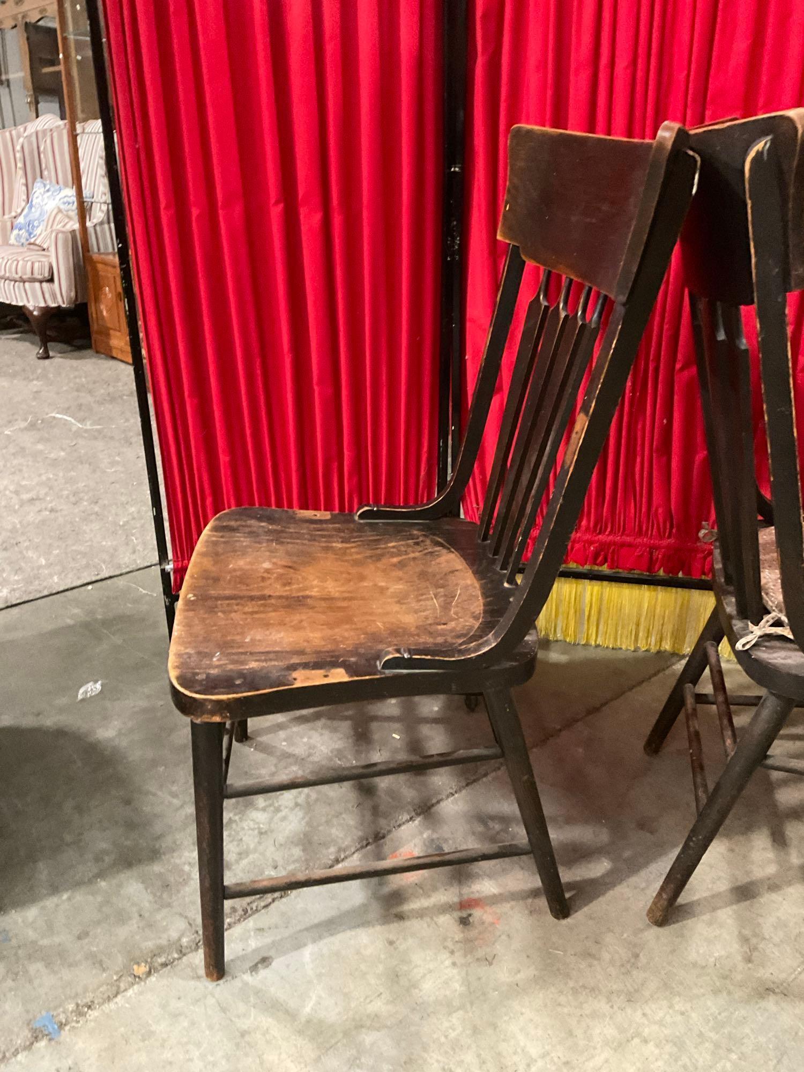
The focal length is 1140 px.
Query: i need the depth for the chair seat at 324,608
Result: Approximately 133 cm.
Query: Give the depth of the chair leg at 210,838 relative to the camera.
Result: Approximately 127 cm.
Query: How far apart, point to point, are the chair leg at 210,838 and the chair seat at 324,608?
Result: Approximately 29 cm.
